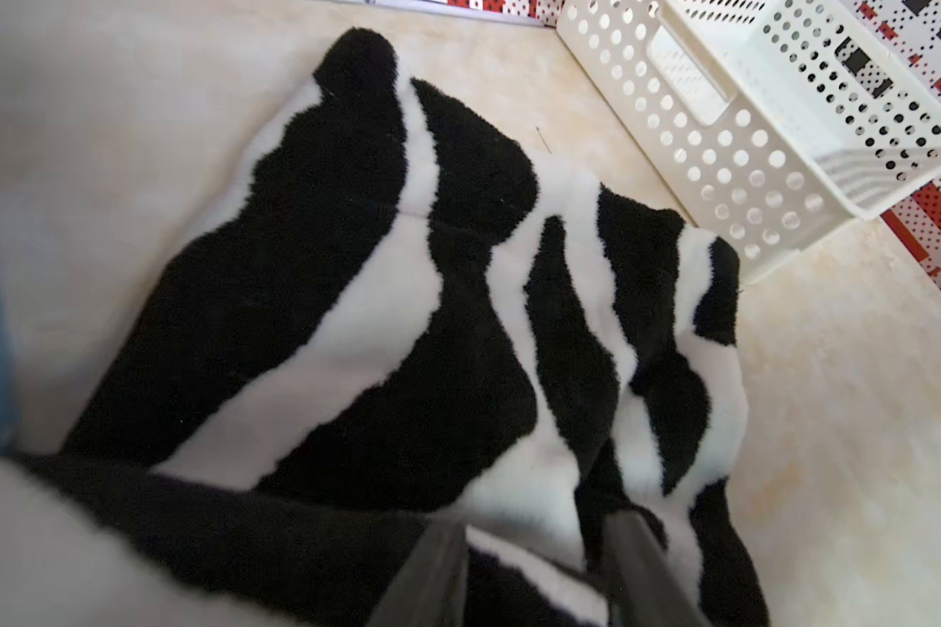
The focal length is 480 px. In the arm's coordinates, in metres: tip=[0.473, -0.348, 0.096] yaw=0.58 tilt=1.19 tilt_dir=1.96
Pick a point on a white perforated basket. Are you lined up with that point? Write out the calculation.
White perforated basket: pixel (668, 49)
Spot straight below the gripper: (427, 597)
Gap right in the image ≈ 0.099 m
Gap up in the image ≈ 0.268 m
Image right, in the arm's axes = (cos(yaw), sin(yaw)) = (cos(0.58), sin(0.58)) = (0.836, 0.548)
Image up, in the arm's axes = (-sin(yaw), cos(yaw)) = (-0.548, 0.836)
Move = gap right × image right + gap up × image up = 0.099 × (0.836, 0.548) + 0.268 × (-0.548, 0.836) = (-0.064, 0.278) m
New position = tip + move = (0.473, -0.348) + (-0.064, 0.278) = (0.409, -0.070) m
Length of the move = √((-0.064)² + 0.278²) = 0.285 m
Lined up (within 0.02 m)? 0.285 ≥ 0.02, so no
